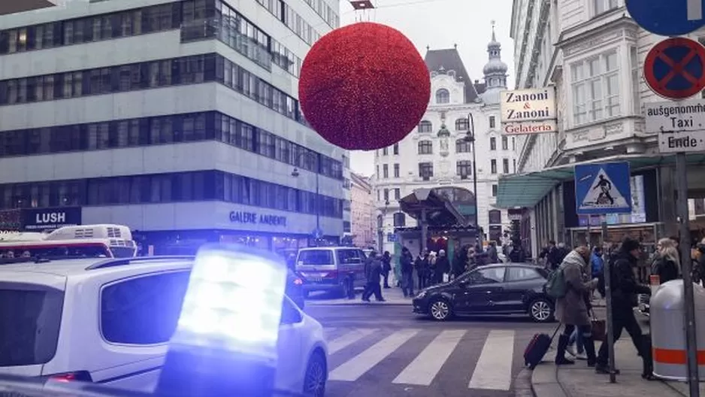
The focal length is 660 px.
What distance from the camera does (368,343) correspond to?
41.8 ft

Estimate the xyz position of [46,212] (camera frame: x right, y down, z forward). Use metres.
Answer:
(-19.10, 0.87, 41.31)

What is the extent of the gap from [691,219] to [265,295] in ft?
96.9

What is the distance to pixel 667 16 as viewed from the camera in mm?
5562

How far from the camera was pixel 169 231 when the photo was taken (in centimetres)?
3881

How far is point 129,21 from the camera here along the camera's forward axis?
4066 centimetres

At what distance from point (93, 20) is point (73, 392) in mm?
43955

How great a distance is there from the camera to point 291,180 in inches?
1941

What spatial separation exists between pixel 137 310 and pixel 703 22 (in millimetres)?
5154

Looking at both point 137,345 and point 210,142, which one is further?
point 210,142

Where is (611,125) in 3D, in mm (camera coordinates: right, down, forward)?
(9167, -2594, 23391)

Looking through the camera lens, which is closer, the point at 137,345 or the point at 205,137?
the point at 137,345

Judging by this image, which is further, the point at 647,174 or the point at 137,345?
the point at 647,174

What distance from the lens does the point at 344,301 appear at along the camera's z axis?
22891 millimetres

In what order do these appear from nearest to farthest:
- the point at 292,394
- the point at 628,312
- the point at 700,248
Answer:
the point at 292,394
the point at 628,312
the point at 700,248

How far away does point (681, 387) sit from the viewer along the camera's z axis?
8.12 meters

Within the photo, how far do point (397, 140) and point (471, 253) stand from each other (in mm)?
19710

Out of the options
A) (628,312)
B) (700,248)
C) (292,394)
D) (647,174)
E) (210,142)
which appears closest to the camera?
(292,394)

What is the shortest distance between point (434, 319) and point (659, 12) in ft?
40.2

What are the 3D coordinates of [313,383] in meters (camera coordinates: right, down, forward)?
(-0.41, 1.94, 6.94)

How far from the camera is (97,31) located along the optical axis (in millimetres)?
41281

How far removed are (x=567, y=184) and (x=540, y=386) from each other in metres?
19.5

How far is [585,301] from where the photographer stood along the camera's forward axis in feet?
35.5
